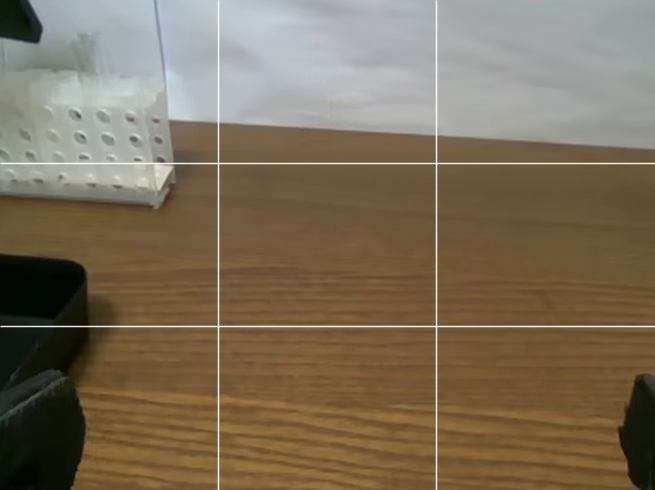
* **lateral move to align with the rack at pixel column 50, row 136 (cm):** left by 24.2
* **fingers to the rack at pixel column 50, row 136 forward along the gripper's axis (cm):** 34.5
